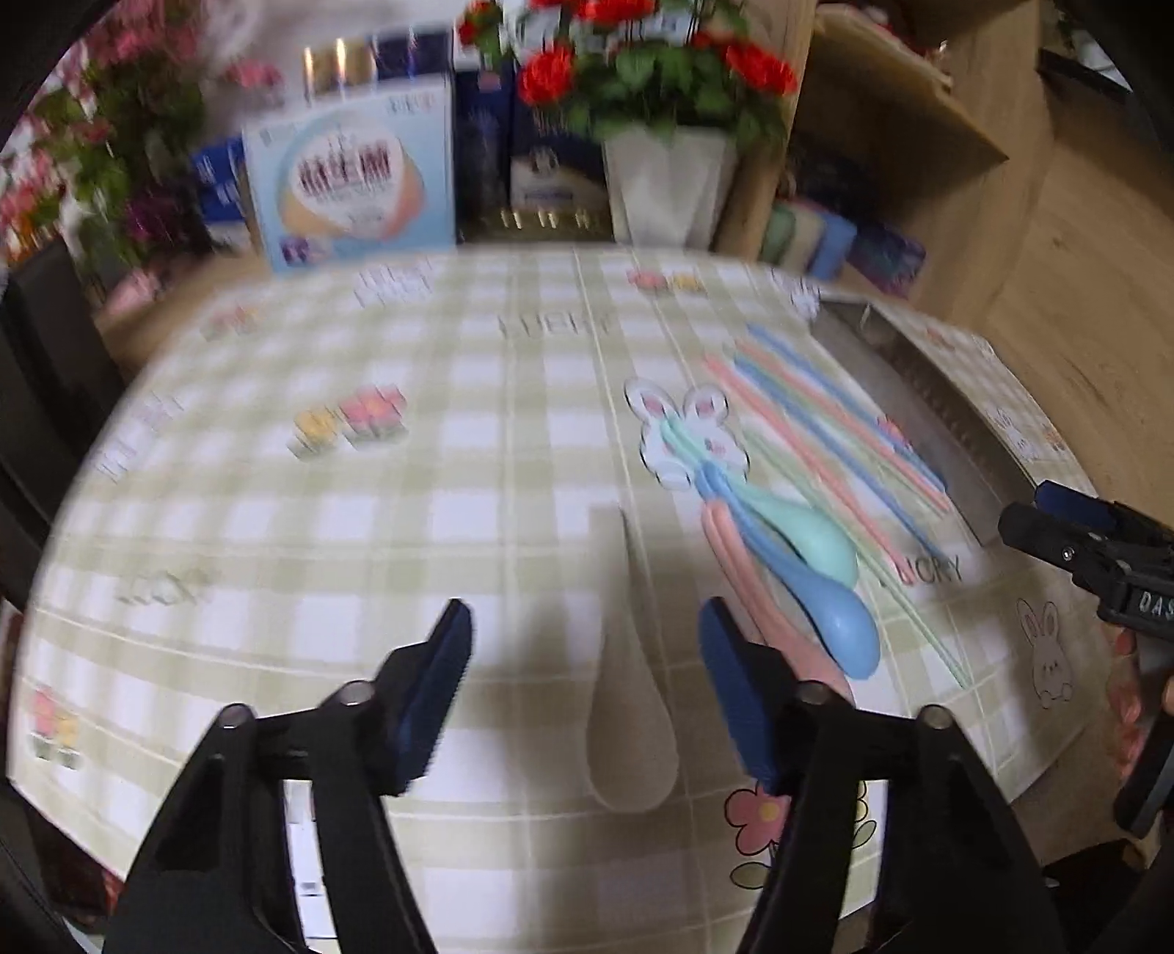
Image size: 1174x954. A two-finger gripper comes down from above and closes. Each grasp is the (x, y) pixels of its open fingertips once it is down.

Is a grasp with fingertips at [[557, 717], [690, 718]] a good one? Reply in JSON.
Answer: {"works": true}

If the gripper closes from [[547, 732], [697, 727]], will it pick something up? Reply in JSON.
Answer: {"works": true}

